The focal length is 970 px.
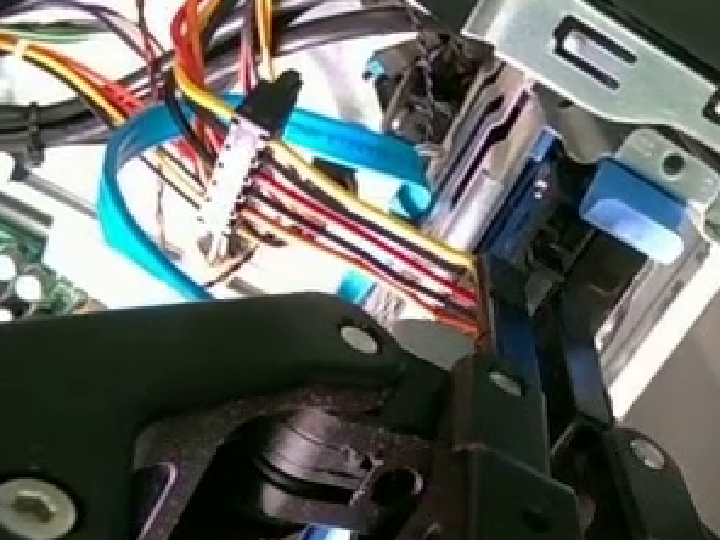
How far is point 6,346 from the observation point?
0.087m

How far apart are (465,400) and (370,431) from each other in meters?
0.012

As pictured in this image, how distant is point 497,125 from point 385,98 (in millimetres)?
107

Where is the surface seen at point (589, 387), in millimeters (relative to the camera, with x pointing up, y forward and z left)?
(-17, 136, -33)

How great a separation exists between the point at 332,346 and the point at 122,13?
0.226 metres

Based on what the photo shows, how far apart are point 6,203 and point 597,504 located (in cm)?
26.4

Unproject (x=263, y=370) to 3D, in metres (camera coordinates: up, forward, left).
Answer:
(-0.010, 0.099, 0.010)

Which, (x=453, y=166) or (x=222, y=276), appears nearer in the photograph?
(x=453, y=166)

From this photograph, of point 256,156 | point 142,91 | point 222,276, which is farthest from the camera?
point 222,276

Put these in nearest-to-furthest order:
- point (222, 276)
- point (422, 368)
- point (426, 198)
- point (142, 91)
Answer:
1. point (422, 368)
2. point (426, 198)
3. point (142, 91)
4. point (222, 276)

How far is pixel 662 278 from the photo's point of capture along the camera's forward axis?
0.548ft

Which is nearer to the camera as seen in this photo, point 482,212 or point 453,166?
point 482,212

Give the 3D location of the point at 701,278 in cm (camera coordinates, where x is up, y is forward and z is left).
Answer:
(-0.1, 16.1, -5.8)

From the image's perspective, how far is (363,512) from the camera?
0.371 ft

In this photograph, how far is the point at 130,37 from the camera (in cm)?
28.7

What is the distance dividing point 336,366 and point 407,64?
0.628 ft

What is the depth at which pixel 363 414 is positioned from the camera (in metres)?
0.110

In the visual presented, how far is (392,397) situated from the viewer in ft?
0.376

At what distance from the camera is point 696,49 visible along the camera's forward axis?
130 mm

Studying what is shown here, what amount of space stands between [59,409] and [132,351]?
0.012 meters

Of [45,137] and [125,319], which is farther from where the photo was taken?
[45,137]

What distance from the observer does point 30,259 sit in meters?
0.327

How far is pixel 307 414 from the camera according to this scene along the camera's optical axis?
4.21 inches
